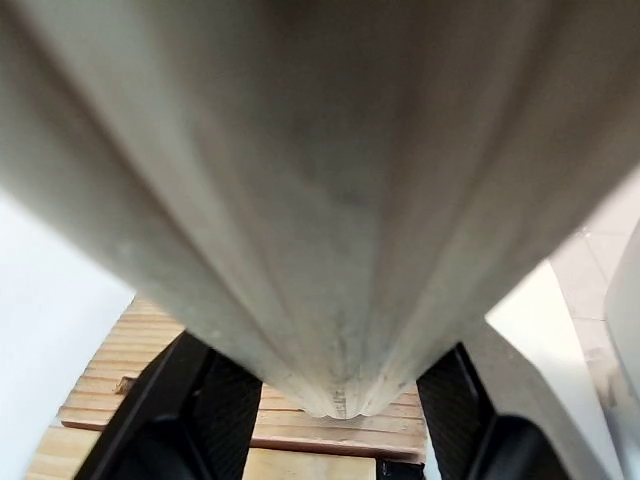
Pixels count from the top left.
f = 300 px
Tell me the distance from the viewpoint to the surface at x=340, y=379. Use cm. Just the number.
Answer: 7.0
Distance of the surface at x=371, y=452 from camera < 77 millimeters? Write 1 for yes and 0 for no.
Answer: 0
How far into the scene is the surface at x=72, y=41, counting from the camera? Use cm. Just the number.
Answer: 3.1
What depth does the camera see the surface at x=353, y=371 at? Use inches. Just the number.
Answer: 2.7
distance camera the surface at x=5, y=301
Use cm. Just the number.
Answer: 30.4
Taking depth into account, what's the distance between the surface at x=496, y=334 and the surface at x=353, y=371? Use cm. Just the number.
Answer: 3.2
